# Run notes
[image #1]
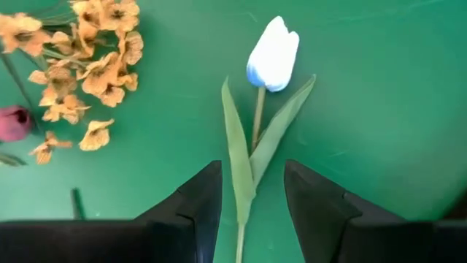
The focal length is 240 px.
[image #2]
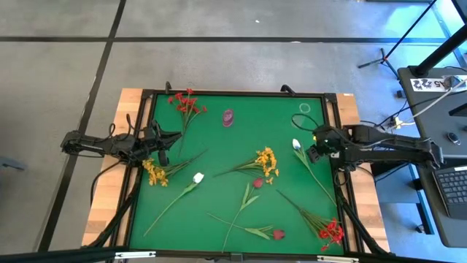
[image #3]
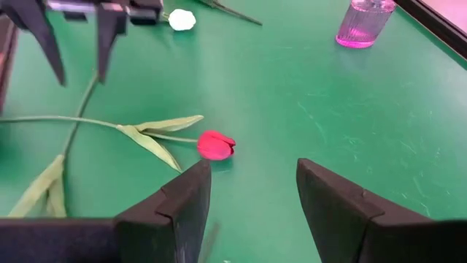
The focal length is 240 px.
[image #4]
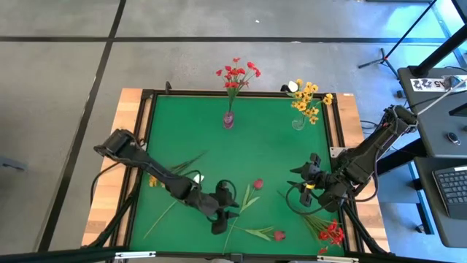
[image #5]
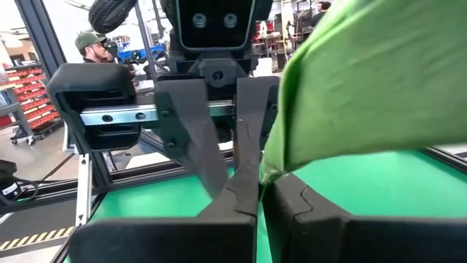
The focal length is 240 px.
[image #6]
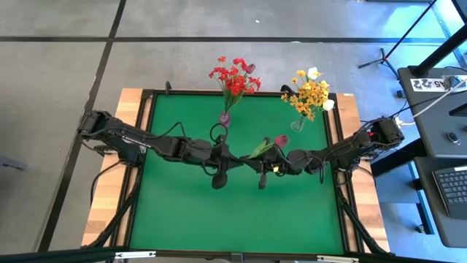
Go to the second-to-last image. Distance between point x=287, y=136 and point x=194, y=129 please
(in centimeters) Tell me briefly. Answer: Looks like 7.7 centimeters.
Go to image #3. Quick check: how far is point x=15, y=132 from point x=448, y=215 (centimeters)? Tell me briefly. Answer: Roughly 55.1 centimeters.
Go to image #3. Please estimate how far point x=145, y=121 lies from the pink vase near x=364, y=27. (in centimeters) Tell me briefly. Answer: About 37.7 centimeters apart.
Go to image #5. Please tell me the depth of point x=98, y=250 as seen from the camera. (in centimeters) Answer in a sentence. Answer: The camera is 3.4 centimeters from point x=98, y=250.
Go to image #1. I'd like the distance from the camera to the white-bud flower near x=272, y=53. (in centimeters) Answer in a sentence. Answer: It's about 15.9 centimeters away.
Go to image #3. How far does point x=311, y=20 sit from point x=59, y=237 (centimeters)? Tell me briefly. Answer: Around 50.9 centimeters.
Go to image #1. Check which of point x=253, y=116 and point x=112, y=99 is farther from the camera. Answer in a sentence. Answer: Point x=112, y=99 is the farther one.
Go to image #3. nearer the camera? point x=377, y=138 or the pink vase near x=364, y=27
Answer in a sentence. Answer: The nearer one is point x=377, y=138.
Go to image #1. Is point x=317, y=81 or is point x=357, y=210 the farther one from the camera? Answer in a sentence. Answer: The farther one is point x=317, y=81.
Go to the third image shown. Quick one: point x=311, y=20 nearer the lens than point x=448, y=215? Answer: No
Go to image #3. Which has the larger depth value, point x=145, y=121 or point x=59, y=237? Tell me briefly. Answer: Looks like point x=145, y=121.
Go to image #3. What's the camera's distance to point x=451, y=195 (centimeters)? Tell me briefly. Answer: Looks like 27.8 centimeters.
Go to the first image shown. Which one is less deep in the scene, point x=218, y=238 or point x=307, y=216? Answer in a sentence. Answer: It's point x=307, y=216.
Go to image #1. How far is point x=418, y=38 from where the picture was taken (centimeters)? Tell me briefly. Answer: Approximately 15.9 centimeters.
